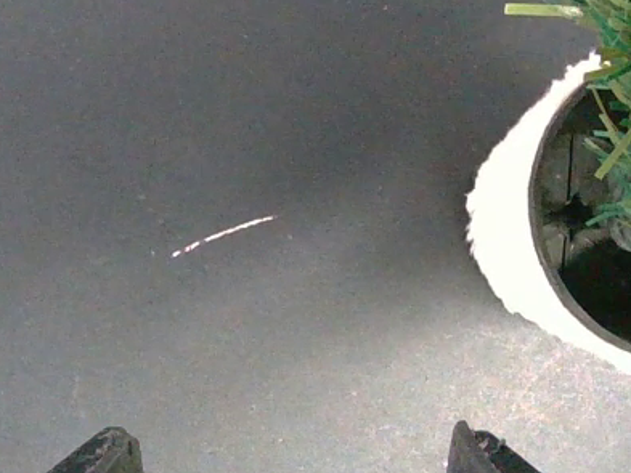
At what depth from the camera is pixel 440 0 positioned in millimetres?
256

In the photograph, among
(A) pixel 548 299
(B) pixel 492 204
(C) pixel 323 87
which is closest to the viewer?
(A) pixel 548 299

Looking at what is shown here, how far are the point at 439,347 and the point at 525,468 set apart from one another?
176 millimetres

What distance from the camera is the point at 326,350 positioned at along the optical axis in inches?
9.62

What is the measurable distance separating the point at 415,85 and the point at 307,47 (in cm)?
4.5

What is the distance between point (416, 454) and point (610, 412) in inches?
3.27

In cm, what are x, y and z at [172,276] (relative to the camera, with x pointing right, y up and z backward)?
(-5.4, -1.5, -23.8)

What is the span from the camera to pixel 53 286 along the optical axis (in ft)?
0.761

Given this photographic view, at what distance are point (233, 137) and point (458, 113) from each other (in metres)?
0.090

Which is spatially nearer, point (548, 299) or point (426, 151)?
point (548, 299)

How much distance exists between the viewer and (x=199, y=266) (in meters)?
0.239

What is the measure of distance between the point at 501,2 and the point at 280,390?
7.06 inches

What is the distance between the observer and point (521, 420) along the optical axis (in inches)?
9.99

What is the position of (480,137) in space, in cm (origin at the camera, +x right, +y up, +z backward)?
(6.6, 4.0, -25.6)

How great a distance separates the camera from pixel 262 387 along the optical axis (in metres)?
0.241

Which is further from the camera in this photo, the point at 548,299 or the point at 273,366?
the point at 273,366

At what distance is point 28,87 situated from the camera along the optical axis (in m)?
0.233

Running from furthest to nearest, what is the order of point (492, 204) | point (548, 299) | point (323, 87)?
point (323, 87)
point (492, 204)
point (548, 299)

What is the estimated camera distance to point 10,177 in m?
0.231

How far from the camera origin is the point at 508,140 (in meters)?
0.252

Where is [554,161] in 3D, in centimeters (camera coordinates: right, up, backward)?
(9.4, 3.0, -25.0)

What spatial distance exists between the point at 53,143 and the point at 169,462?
128 mm
